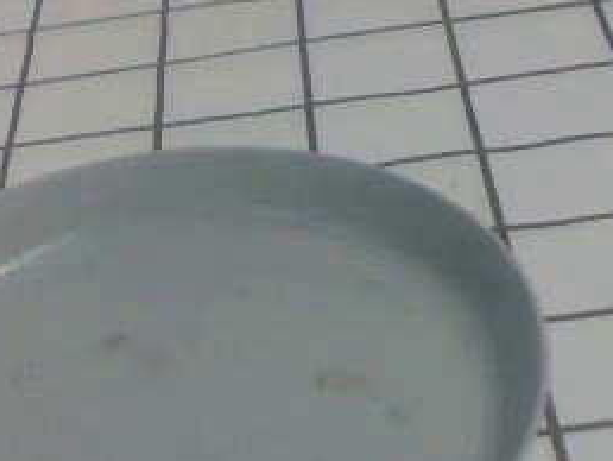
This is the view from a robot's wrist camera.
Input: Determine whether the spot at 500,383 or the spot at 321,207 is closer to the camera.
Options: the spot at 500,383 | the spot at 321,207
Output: the spot at 500,383
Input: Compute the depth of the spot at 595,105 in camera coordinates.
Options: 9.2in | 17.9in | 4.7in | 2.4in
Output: 17.9in
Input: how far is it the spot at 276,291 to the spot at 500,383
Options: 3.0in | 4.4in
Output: 3.0in
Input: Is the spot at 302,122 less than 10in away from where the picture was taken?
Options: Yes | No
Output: No
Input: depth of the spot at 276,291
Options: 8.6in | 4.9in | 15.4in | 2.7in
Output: 15.4in
